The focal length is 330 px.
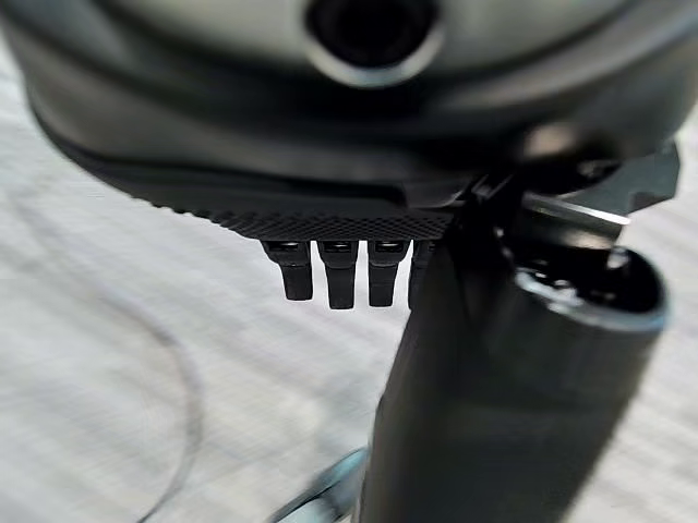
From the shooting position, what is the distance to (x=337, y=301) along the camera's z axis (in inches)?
7.18

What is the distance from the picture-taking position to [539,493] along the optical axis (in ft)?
0.229

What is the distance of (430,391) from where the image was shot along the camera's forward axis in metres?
0.074

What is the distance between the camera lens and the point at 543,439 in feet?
0.209

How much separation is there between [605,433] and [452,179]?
5.7 cm

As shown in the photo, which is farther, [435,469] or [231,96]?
[435,469]

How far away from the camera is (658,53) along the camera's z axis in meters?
0.045

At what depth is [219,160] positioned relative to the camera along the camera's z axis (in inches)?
2.38

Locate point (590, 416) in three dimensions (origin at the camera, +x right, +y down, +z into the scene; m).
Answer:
(0.041, 0.026, 0.060)

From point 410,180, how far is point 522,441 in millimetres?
56

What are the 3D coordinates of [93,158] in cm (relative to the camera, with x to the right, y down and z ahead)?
(-4.9, -2.1, 5.9)

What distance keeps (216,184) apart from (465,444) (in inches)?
2.92

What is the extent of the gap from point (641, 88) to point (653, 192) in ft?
0.071

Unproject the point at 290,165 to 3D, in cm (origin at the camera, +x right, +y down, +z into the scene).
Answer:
(-1.4, -2.0, 6.2)

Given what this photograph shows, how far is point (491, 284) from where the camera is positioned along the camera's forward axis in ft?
0.200

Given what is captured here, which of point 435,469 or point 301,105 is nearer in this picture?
point 301,105

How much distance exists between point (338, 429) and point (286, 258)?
564 mm

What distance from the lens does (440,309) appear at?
0.072 m

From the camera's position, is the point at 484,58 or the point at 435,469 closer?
the point at 484,58

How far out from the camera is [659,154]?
0.209 ft

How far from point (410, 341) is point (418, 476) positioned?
3.2 centimetres
